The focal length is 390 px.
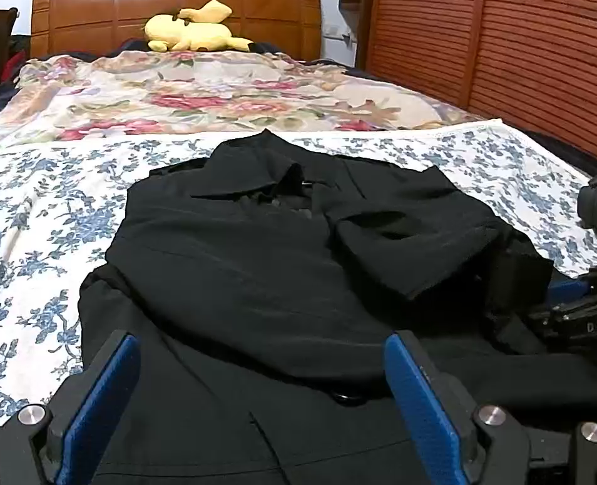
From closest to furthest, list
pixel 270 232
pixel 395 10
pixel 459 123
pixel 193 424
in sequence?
1. pixel 193 424
2. pixel 270 232
3. pixel 459 123
4. pixel 395 10

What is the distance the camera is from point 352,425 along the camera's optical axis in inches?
7.92

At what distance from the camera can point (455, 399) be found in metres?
0.082

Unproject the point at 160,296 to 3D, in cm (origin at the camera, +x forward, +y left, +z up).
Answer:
(25.8, 9.6, -3.8)

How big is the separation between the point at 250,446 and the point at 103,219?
1.012 feet

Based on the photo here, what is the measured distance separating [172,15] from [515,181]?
158.0cm

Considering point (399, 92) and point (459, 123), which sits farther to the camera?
point (399, 92)

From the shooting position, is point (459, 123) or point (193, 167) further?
point (459, 123)

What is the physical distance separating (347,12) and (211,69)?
97.8 centimetres

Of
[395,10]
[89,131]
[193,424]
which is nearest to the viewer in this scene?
[193,424]

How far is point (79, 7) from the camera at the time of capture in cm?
129.1

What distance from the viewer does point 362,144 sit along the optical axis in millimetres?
703

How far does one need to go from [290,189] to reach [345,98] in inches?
27.96

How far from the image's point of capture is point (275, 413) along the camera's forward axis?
0.202 metres

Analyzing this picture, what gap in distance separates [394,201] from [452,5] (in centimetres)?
105.2

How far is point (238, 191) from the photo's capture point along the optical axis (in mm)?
444

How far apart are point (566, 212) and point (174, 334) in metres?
0.626

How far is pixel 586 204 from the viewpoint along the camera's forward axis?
481 millimetres

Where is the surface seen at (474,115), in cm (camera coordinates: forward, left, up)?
(86.2, -44.6, 31.3)

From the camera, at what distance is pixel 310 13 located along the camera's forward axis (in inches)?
69.13

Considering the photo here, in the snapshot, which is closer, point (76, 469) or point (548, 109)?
point (76, 469)

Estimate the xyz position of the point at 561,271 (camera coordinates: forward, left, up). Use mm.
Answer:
(401, -330, -36)

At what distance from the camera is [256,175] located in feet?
1.557
